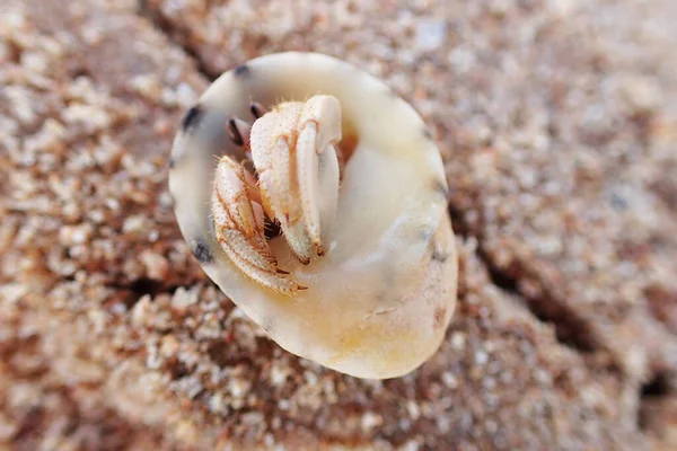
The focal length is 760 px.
The width across the speckled shell @ 368,233 works out to 1.5 cm.
The range from the camera to the speckled shell @ 368,233 is 4.6 cm.
